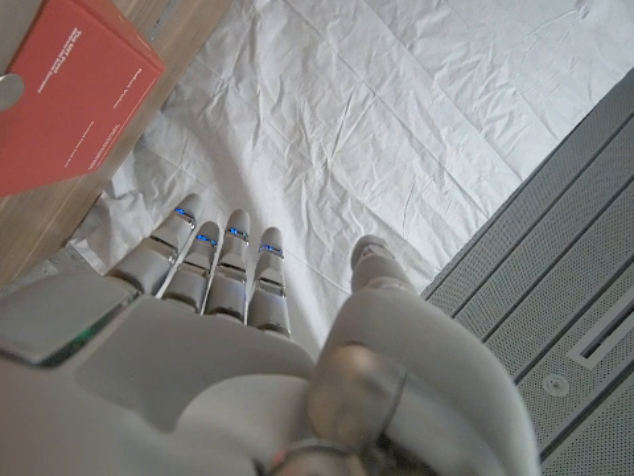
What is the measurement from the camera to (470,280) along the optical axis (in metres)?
1.684

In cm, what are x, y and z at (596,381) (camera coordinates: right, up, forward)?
(94.5, -46.0, 117.2)

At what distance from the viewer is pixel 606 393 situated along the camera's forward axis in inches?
45.07

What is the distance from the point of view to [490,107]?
2.715 feet

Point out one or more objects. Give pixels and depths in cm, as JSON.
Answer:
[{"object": "coin", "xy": [4, 91], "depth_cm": 14.3}]

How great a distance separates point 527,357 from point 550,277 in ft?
1.159

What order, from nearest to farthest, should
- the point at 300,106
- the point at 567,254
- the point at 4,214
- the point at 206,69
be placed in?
the point at 4,214 → the point at 206,69 → the point at 300,106 → the point at 567,254

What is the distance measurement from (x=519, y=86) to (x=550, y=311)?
0.942 metres

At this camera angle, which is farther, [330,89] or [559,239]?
[559,239]

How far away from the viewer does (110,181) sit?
0.593m

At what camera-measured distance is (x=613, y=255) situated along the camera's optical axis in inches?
53.14

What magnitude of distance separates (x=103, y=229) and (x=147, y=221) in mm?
91

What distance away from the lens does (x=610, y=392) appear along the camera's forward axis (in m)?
1.139

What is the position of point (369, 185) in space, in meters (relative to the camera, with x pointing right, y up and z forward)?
(0.126, 0.123, 0.785)

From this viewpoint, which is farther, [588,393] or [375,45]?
[588,393]

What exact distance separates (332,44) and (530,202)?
1.504 meters

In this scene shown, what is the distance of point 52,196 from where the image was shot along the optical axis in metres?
0.372

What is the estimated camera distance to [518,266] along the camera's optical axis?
1568mm
